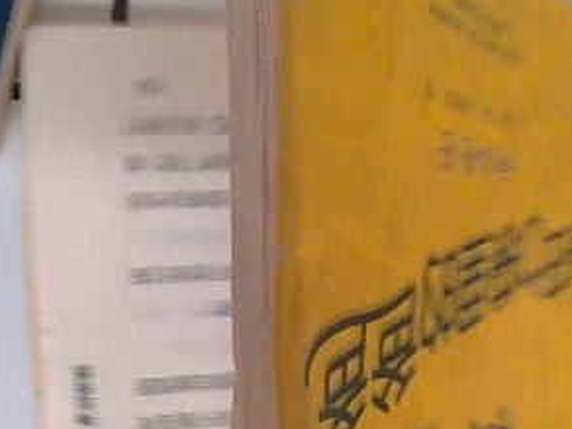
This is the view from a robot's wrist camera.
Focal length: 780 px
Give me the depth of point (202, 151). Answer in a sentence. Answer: The depth is 7.5 inches.
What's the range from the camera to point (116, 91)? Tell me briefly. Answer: Approximately 7.4 inches.
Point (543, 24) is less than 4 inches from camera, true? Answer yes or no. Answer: No.
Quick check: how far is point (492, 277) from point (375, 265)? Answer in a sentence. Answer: It comes to 2.3 inches.
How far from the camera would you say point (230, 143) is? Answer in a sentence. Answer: The depth is 7.5 inches.
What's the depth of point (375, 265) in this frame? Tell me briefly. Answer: Roughly 5.2 inches from the viewpoint.
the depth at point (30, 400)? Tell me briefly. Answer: Roughly 7.1 inches from the viewpoint.
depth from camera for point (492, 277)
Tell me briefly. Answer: Around 7.2 inches.
